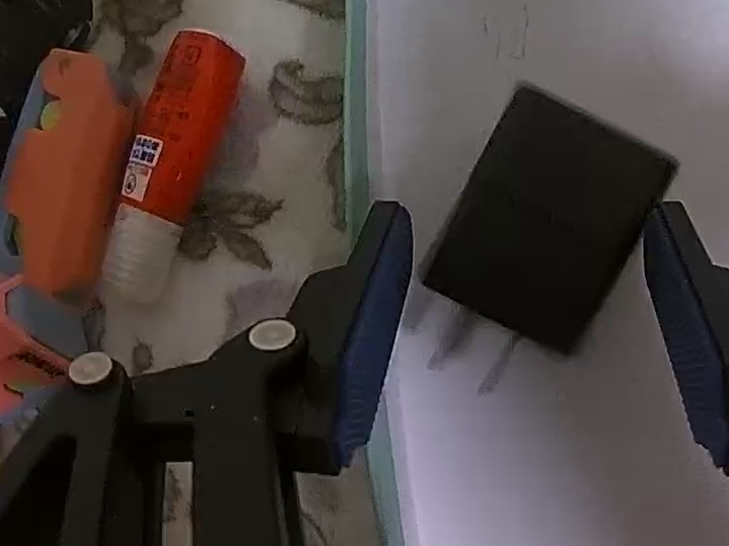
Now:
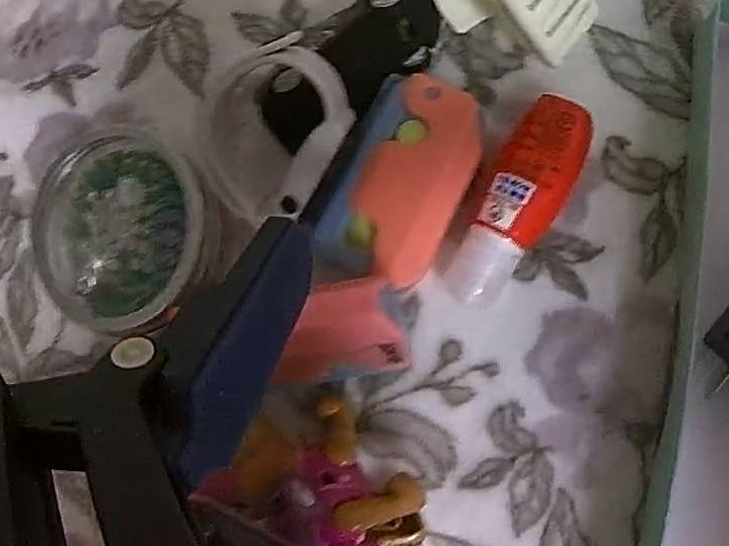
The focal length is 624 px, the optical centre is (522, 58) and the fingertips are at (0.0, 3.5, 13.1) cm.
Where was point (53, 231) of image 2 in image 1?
out of view
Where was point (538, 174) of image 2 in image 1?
[165, 126]
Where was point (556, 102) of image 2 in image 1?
[185, 38]
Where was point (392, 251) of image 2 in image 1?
[38, 249]
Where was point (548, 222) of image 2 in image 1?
[194, 181]
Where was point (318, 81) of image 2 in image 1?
out of view
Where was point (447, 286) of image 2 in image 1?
[107, 279]
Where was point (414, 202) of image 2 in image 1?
[53, 189]
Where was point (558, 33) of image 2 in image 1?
out of view
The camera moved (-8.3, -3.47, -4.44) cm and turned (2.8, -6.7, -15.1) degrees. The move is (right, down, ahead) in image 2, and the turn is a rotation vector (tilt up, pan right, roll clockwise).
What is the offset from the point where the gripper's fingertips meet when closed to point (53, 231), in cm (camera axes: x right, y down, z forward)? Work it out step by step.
In image 1: out of view, so can't triangulate
Depth ≈ 15.7 cm
Right of the camera ≈ -15.5 cm
Down from the camera ≈ 5.7 cm
Offset = (right, down, depth) − fingertips = (-15.5, 5.7, 15.7) − (0.0, 3.5, 13.1) = (-15.5, 2.2, 2.6) cm
Between the fingers? no
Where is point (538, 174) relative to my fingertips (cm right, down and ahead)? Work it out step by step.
In image 1: (165, 126)
Lens distortion: too large to triangulate
Depth ≈ 19.6 cm
Right of the camera = (x − centre x) × depth ÷ focal length = (538 − 522) × 19.6 ÷ 624 = 0.5 cm
Down from the camera = (y − centre y) × depth ÷ focal length = (174 − 58) × 19.6 ÷ 624 = 3.6 cm
Offset = (right, down, depth) − fingertips = (0.5, 3.6, 19.6) − (0.0, 3.5, 13.1) = (0.5, 0.1, 6.5) cm
Between the fingers? no
